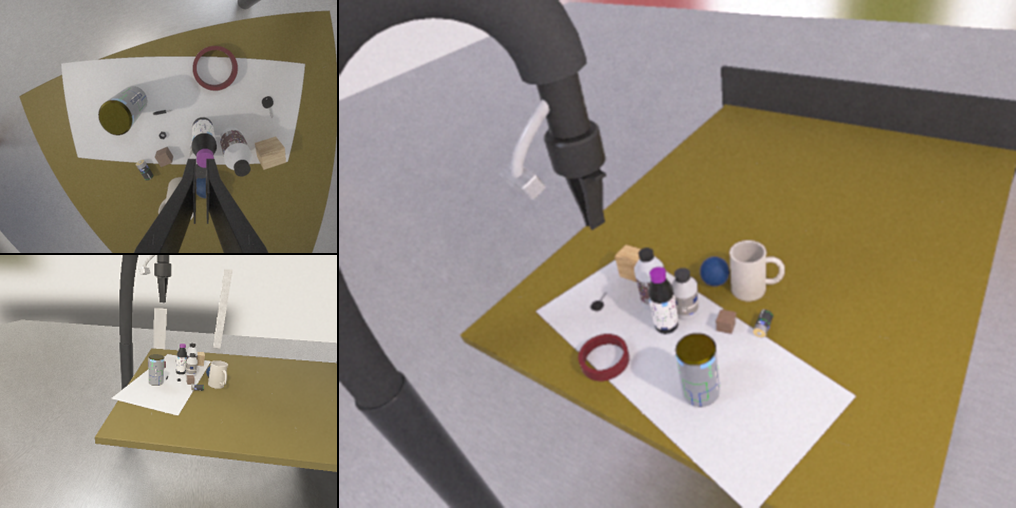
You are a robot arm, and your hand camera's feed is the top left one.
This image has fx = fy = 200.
* **the roll of tape at (224,83) left/right of gripper:** right
* **the nut at (161,137) left/right of gripper:** left
* **the can at (122,111) left/right of gripper:** left
* **the plug at (161,112) left/right of gripper:** left
* **the block at (163,157) left/right of gripper:** left
